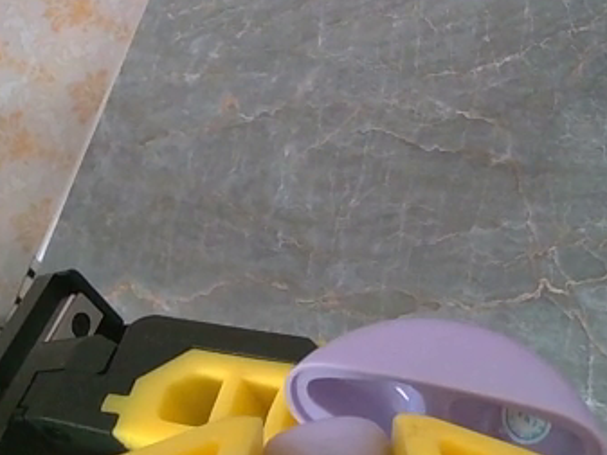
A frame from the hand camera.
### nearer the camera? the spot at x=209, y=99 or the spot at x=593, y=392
The spot at x=593, y=392.

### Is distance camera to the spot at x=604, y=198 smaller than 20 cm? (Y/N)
N.

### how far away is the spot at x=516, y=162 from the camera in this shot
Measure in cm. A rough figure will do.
34 cm.

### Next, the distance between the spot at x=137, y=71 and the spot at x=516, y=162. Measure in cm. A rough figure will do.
38 cm.

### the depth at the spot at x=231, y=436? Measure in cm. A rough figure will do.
8 cm.

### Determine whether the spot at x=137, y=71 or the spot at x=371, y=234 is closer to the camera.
The spot at x=371, y=234.

